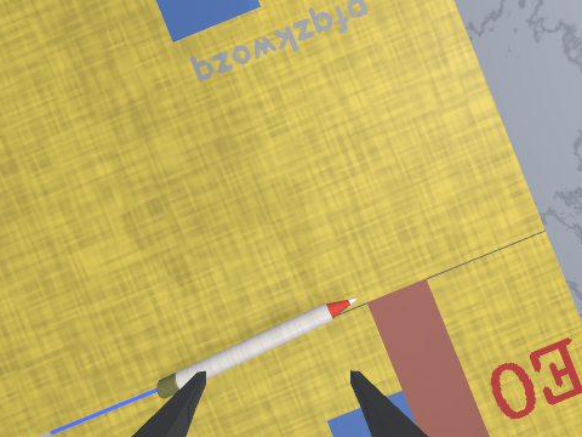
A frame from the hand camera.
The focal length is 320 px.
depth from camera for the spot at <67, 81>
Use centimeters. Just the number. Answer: 17.4
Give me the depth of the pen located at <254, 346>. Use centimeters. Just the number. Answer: 17.1
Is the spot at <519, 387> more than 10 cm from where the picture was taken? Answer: yes
